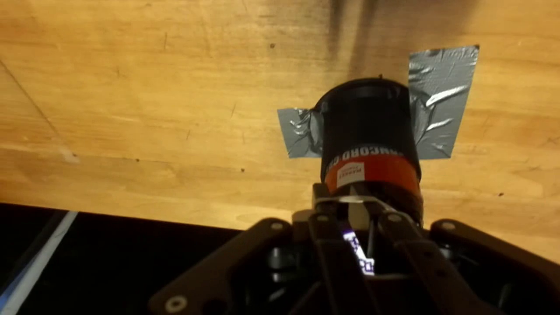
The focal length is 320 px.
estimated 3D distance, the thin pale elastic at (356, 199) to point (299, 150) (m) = 0.19
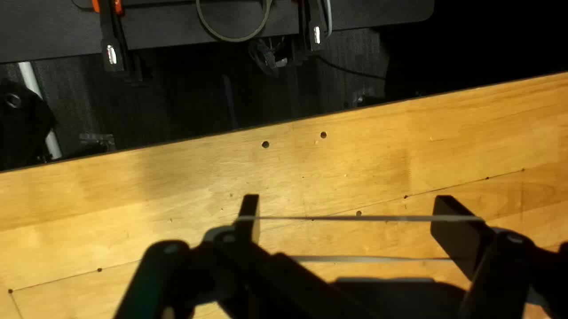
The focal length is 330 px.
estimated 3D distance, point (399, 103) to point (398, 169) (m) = 0.10
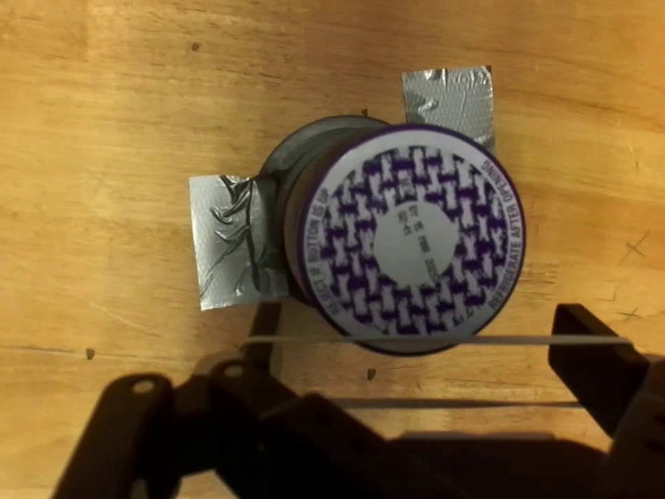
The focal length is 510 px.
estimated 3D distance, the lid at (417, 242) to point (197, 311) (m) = 0.17
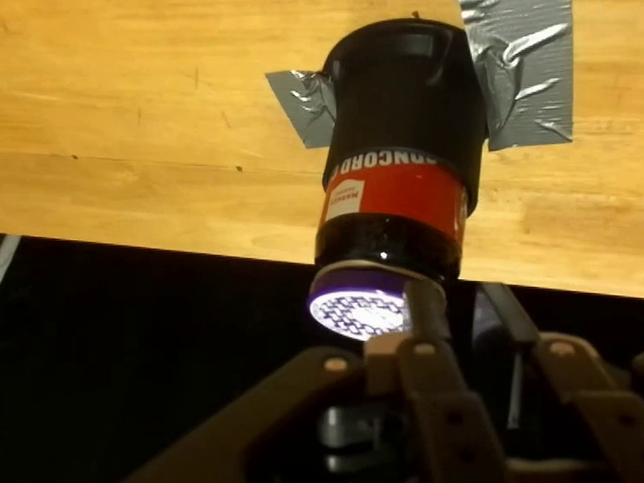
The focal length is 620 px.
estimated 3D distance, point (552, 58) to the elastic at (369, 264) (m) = 0.15
